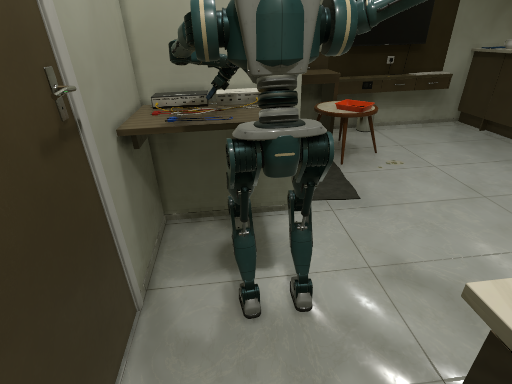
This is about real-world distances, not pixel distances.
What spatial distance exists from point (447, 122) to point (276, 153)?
4109 millimetres

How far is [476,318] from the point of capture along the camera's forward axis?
1306 millimetres

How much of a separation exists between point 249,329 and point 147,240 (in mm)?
748

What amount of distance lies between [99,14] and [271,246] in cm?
142.2

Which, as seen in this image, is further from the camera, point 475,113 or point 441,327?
point 475,113

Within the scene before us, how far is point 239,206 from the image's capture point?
4.133 ft

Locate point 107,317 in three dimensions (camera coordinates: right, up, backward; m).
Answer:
(-0.545, -0.460, -1.078)

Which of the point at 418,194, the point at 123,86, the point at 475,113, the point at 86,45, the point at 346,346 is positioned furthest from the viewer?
the point at 475,113

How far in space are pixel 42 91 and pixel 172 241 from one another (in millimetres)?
1221

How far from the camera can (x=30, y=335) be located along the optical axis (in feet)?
2.23

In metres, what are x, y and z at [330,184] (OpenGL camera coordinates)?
(0.629, 0.063, -2.482)

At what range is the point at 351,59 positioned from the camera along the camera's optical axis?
3.53 metres

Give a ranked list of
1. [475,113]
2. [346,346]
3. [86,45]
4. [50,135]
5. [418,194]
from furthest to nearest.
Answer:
1. [475,113]
2. [418,194]
3. [346,346]
4. [86,45]
5. [50,135]

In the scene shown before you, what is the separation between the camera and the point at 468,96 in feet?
12.44

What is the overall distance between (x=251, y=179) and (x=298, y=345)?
0.72 m

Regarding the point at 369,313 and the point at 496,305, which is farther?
the point at 369,313

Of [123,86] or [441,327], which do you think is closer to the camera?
[441,327]

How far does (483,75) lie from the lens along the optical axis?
3.55 meters

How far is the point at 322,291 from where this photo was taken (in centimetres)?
146.9

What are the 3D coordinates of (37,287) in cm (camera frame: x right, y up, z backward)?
(-53.3, -23.3, -71.6)

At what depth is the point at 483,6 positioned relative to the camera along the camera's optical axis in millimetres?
3423

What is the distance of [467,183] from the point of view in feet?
7.99

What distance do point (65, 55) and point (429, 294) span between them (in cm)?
177.9
